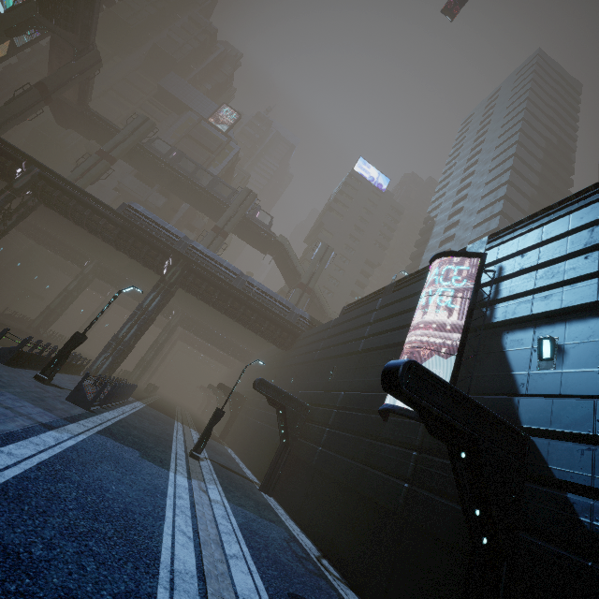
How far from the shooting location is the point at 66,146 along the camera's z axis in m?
58.1

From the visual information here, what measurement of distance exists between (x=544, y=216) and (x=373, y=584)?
12778mm

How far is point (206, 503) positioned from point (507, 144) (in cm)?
5784

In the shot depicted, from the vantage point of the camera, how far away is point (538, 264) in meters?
9.12

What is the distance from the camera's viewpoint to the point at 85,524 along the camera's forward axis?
4859 millimetres

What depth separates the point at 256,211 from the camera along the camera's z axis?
4559 centimetres

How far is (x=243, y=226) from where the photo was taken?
148 ft

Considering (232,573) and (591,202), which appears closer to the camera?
(232,573)

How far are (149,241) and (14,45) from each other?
40.0 metres

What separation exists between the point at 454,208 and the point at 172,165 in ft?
143

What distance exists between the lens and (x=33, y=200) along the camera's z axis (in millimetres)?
25969

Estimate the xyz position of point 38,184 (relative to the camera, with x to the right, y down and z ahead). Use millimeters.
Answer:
(-21146, -9301, 24297)

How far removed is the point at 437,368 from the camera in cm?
1063

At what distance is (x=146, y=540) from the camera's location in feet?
17.6

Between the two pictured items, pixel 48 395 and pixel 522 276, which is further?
pixel 48 395

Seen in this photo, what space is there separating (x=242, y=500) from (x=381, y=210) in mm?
71500

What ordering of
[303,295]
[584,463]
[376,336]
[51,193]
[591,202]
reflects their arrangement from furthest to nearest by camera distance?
[303,295], [51,193], [376,336], [591,202], [584,463]

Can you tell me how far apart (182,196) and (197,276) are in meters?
24.5

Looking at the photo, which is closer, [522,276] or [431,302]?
[522,276]

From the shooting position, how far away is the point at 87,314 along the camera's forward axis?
242 feet

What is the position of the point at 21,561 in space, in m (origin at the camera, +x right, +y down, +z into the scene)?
(-3.26, 3.08, 3.52)

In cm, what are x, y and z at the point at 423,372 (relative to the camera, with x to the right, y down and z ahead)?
(249, 146, 602)

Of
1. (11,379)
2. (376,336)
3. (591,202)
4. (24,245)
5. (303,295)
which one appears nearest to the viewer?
(591,202)
